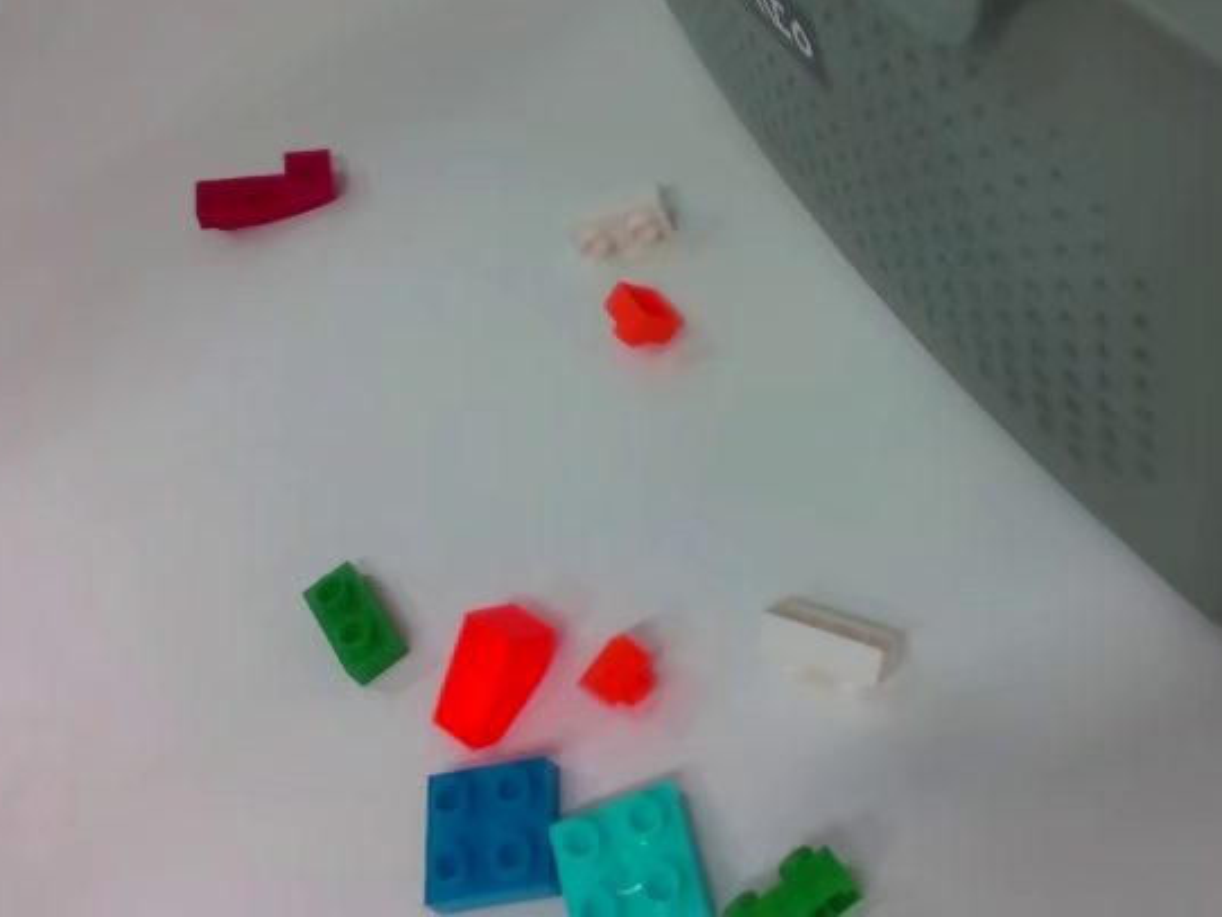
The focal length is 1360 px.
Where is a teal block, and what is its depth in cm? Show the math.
Location: (629, 861)
Edge pixels: (560, 883), (693, 848)
Apparent span = sqrt((693 - 560)^2 + (883 - 848)^2) = 138 px
Physical span ≈ 3.2 cm
Depth = focal length * physical span / apparent span = 1360 * 3.2 / 138 = 31.5 cm
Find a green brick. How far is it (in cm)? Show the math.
Location: (351, 617)
Edge pixels: (327, 640), (383, 607)
Apparent span = sqrt((383 - 327)^2 + (640 - 607)^2) = 65 px
Physical span ≈ 1.7 cm
Depth = focal length * physical span / apparent span = 1360 * 1.7 / 65 = 35.6 cm
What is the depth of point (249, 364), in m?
0.449
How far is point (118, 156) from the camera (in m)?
0.526
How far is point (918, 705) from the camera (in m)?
0.326
